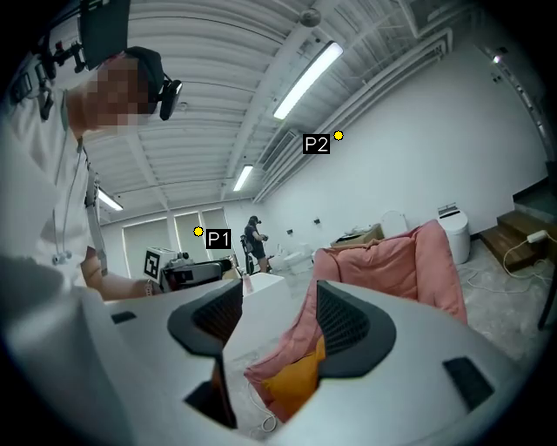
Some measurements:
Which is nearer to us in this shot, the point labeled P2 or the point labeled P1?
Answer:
the point labeled P2
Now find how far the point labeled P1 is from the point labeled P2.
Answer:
4.49 m
